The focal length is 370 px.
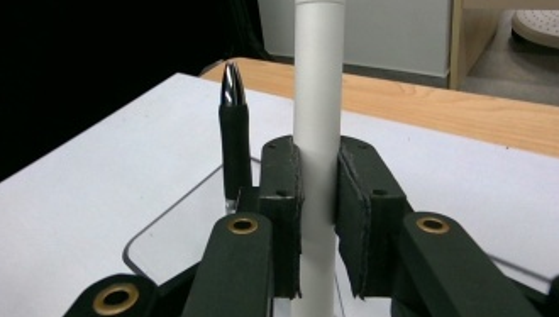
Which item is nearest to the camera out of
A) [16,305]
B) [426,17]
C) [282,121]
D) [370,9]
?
[16,305]

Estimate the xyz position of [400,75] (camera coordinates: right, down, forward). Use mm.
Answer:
(491, -337, 1473)

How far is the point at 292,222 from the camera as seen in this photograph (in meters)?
0.077

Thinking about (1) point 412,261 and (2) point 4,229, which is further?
(2) point 4,229

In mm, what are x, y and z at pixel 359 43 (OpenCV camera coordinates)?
(329, -472, 1482)

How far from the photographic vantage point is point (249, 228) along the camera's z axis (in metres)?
0.073

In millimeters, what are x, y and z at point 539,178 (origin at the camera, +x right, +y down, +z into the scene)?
(169, 13, 237)

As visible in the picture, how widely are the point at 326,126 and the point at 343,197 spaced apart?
0.061ft

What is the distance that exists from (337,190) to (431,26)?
137.6 cm

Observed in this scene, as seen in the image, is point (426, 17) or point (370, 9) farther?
point (370, 9)

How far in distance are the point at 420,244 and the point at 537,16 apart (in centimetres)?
187.1

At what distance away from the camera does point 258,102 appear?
0.392 m

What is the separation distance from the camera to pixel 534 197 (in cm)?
22.7

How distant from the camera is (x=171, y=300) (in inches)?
2.57

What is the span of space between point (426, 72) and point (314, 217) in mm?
1462

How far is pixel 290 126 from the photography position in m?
0.347

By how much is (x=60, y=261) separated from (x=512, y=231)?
307 mm

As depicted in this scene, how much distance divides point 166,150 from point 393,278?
31.4cm

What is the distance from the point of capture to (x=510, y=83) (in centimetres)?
137.0

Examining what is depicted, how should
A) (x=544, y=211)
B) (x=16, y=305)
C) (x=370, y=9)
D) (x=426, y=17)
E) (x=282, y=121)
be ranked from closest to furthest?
(x=544, y=211) → (x=16, y=305) → (x=282, y=121) → (x=426, y=17) → (x=370, y=9)

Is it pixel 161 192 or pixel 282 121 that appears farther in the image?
pixel 282 121

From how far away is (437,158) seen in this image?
10.71 inches

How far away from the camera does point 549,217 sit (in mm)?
215
